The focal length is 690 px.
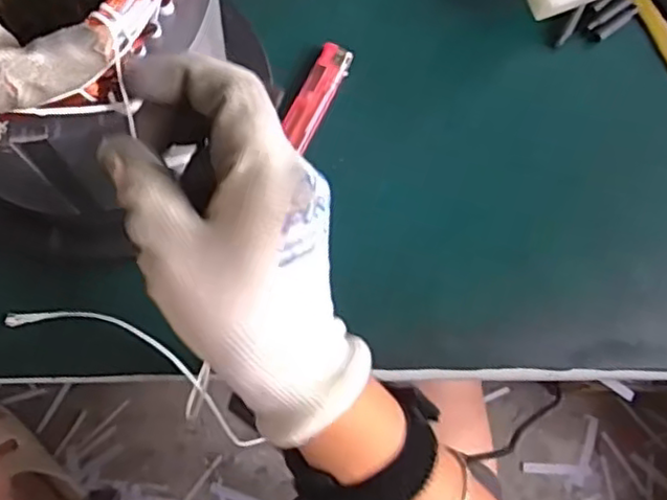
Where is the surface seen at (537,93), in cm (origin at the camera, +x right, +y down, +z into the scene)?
(13.0, -10.2, 44.6)

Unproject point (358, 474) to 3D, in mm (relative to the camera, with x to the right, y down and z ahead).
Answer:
(9, 86, 275)

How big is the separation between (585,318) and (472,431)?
24.9 cm

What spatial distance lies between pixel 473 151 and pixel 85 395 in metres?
0.875

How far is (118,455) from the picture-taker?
108.9 centimetres

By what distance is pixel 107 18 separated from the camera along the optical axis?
23.5cm

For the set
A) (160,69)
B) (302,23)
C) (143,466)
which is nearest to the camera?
(160,69)

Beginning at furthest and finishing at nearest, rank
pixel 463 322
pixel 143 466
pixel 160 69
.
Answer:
pixel 143 466 > pixel 463 322 > pixel 160 69

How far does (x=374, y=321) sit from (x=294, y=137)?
0.120 m

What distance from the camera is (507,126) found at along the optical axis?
17.22 inches

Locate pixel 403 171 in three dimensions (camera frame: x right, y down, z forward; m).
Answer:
(0.042, -0.050, 0.424)

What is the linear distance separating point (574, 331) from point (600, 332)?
0.016 meters

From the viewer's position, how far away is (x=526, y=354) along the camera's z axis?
397mm

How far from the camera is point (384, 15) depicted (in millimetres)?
446

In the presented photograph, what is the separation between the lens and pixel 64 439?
1084mm

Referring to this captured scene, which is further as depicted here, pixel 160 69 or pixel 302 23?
pixel 302 23

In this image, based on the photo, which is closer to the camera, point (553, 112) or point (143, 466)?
point (553, 112)

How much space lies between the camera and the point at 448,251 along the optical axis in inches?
16.23

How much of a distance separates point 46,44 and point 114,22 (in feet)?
0.091

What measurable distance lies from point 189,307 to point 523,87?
11.60 inches

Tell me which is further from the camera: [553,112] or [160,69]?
[553,112]

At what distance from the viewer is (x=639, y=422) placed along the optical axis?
1.186 metres

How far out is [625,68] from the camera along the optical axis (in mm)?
453
